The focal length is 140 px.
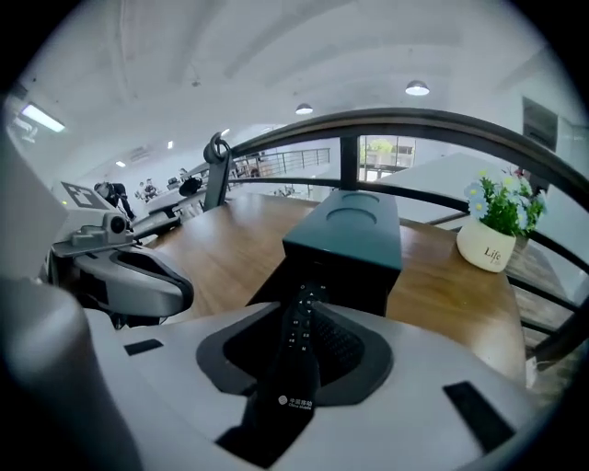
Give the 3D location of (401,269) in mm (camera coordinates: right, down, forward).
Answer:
(105, 34, 117)

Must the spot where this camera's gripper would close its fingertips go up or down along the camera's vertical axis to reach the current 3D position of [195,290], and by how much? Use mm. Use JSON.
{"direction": "down", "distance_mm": 45}

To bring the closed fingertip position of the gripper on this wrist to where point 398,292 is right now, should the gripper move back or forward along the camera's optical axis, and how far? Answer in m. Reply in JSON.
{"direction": "forward", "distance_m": 0.055}

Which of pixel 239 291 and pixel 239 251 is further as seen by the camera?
pixel 239 251

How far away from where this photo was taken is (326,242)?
0.168 m

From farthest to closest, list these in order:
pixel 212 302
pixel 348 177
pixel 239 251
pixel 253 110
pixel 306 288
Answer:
pixel 253 110 → pixel 348 177 → pixel 239 251 → pixel 212 302 → pixel 306 288

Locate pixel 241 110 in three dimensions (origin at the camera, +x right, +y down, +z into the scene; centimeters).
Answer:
(-158.6, -365.5, 313.5)

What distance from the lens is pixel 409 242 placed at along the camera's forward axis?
0.239 meters

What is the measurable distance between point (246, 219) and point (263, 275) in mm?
259

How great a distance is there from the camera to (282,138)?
50.9 centimetres

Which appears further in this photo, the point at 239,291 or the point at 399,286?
the point at 239,291

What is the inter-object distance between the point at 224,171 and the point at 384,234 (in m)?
0.755

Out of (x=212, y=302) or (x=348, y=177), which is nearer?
(x=212, y=302)

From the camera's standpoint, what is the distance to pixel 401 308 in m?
0.142

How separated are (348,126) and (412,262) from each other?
39.9 cm

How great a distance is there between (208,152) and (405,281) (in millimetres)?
1070

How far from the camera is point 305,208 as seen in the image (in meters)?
0.443

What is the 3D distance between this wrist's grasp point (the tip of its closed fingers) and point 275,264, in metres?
0.143

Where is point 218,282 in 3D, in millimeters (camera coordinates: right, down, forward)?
(-135, 84, 221)

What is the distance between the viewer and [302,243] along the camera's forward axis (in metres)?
0.174

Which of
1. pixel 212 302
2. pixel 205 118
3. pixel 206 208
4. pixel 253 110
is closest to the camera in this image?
pixel 212 302

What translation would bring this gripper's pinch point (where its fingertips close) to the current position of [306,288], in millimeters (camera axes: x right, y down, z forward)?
(19, 11, 55)

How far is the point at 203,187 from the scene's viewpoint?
1237mm

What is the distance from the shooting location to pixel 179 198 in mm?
1000

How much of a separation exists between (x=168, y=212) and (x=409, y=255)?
134.1 centimetres

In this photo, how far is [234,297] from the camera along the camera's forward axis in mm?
194

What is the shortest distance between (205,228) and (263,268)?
1.055 feet
